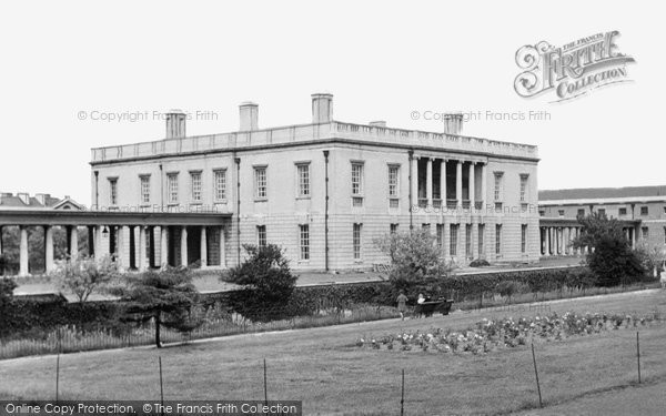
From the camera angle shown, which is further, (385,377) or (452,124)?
(452,124)

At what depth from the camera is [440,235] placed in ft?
230

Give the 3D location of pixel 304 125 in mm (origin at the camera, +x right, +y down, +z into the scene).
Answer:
(-1643, -4767, 63312)

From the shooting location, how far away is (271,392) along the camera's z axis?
22.7 meters

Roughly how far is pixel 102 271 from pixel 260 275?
6.65m

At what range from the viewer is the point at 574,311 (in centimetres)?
4031

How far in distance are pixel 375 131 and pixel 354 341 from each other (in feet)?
111

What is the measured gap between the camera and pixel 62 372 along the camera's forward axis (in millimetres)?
26688

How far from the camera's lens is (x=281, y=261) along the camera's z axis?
45.6 m

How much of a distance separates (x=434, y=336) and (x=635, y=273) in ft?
107

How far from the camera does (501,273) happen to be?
58000 mm

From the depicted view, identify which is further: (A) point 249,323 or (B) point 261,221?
(B) point 261,221

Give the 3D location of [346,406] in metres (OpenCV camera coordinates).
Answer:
(0.27, 3.83, 21.05)

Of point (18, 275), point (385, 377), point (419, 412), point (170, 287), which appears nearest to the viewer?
point (419, 412)

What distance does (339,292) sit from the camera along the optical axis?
155 feet

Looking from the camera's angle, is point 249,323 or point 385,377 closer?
point 385,377

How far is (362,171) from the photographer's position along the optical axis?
210 feet

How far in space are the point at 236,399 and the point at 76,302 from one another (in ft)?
60.5

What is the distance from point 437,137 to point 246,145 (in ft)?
41.3

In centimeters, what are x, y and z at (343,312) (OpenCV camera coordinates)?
(43, 424, 4434)

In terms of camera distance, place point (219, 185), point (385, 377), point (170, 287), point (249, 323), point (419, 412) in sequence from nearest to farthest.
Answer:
point (419, 412), point (385, 377), point (170, 287), point (249, 323), point (219, 185)

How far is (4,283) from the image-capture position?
3616 centimetres

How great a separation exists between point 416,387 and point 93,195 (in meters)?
57.2
